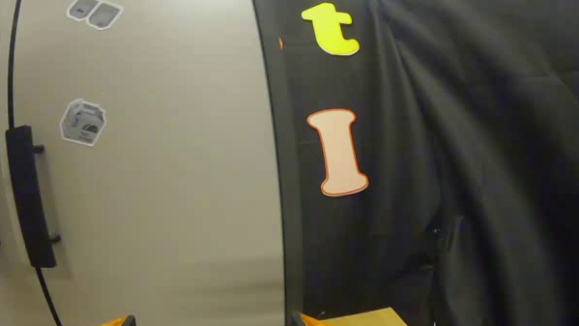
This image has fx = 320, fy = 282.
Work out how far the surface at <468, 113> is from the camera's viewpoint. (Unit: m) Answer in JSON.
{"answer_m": 0.845}
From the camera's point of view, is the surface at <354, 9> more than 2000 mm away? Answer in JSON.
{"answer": false}
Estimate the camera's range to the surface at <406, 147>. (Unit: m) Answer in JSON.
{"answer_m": 1.054}
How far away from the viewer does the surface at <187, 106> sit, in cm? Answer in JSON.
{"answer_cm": 22.8}
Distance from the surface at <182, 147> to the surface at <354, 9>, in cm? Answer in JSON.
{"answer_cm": 125.4}
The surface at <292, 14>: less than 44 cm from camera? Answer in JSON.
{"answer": false}
